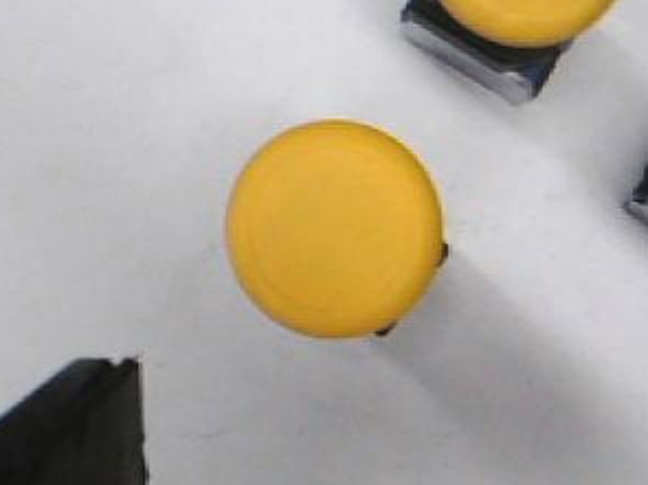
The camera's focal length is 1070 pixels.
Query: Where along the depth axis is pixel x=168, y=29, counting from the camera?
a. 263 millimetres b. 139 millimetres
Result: a
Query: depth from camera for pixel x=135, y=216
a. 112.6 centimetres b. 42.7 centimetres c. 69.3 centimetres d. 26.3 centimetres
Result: d
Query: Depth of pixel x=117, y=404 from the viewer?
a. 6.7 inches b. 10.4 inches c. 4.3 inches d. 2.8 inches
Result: c
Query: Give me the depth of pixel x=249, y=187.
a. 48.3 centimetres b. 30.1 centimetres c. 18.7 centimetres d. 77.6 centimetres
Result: c
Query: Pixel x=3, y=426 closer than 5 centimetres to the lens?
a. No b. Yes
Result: a
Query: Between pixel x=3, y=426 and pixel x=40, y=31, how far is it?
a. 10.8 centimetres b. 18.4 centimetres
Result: b
